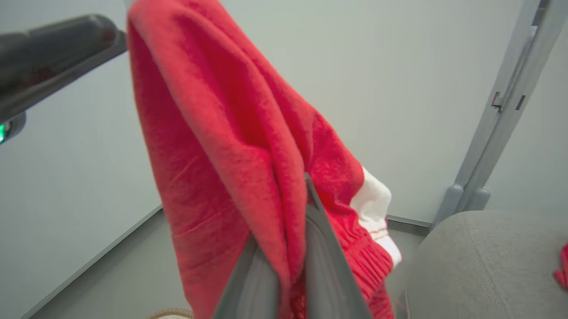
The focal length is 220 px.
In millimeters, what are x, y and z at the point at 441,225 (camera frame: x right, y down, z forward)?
(317, 104, 435)

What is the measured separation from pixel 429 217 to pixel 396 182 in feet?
0.579

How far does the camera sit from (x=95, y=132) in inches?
23.21

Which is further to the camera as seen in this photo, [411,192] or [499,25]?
[411,192]

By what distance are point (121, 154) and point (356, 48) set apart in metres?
0.749

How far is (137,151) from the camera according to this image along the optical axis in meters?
0.724

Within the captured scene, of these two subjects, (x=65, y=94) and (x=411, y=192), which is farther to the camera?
(x=411, y=192)

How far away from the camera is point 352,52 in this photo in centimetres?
56.9

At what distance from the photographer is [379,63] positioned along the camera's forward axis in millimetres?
562

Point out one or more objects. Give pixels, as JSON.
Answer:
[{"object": "red cloth", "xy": [222, 133]}]

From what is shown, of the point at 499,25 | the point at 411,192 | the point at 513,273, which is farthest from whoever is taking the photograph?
the point at 411,192

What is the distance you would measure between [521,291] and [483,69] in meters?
0.500

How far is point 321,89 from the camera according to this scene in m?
0.646

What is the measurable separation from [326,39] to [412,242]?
0.717 metres

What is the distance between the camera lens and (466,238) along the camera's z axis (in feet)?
1.177

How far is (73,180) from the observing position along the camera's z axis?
1.822 feet

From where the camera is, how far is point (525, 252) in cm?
29.1

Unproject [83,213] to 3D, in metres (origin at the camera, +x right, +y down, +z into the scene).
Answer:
(-0.559, 0.109, 0.588)
